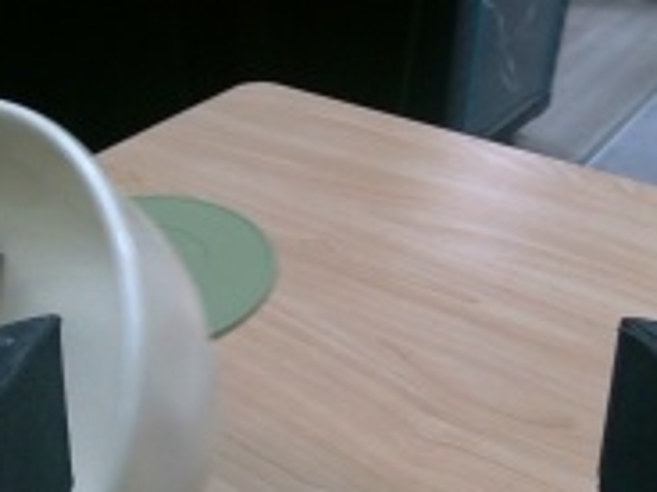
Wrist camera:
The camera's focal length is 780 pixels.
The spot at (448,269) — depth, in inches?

That's 17.6 inches.

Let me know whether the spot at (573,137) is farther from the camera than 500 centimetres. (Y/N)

N

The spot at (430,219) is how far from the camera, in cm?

Roughly 49.3 centimetres.

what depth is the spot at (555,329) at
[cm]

I'd estimate 40.3 centimetres.

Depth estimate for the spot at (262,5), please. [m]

The camera is 1.549 metres from the spot at (262,5).

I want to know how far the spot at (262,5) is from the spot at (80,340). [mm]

It's about 1443 millimetres.

